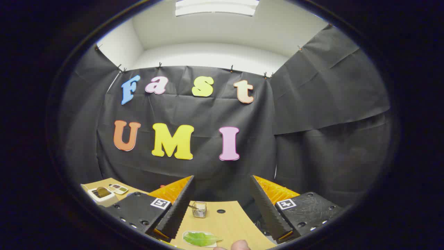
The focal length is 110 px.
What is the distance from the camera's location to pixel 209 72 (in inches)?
39.98

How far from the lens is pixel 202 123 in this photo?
916 millimetres

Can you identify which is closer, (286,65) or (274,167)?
(286,65)

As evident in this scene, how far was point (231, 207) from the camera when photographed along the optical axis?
55.8 centimetres

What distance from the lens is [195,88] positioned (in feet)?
3.14

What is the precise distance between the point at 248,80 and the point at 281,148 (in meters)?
0.82

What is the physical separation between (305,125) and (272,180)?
2.111ft

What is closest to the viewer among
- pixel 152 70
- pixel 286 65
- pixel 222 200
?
pixel 286 65

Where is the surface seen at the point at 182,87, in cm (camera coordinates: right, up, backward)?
(-39.9, 41.5, -93.5)

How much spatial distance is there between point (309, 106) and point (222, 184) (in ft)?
3.05

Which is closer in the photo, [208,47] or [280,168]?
[280,168]

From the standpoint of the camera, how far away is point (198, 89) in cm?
96.0

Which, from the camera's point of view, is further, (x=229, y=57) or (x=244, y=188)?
(x=229, y=57)

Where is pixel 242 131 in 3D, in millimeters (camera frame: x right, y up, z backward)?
(149, -42, -937)

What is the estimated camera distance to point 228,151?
887 mm

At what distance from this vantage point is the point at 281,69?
779mm

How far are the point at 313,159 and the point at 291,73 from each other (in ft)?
2.34

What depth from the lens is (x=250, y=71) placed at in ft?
3.65

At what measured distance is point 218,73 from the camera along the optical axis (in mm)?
1035

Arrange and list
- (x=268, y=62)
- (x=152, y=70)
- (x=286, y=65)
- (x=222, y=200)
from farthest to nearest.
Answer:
1. (x=268, y=62)
2. (x=152, y=70)
3. (x=222, y=200)
4. (x=286, y=65)

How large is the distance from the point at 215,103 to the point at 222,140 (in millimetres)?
377

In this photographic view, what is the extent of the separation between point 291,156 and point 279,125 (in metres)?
0.32

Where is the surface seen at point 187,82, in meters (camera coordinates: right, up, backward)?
(-0.359, 0.483, -0.953)
